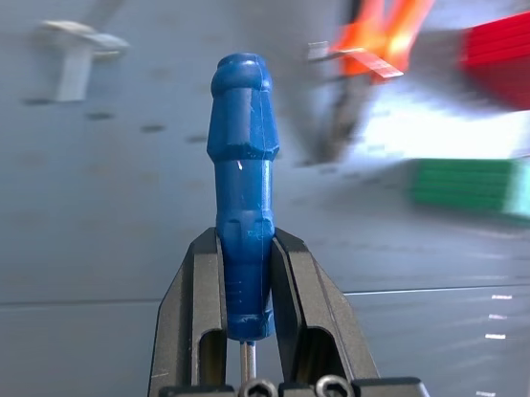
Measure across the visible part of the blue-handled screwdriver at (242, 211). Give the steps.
Real span ≈ 8.9 cm
Edge pixels: (242, 54), (242, 341)
Span in pixels = 341 - 54 = 287 px
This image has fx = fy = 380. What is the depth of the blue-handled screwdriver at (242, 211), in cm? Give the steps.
Depth = focal length * real span / span in pixels = 380 * 8.9 / 287 = 11.8 cm
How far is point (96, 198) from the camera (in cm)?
16.1
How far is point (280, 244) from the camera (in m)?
0.113
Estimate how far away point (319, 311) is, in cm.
8.7
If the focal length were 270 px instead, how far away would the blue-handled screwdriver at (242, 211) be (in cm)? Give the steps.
Depth = focal length * real span / span in pixels = 270 * 8.9 / 287 = 8.4 cm
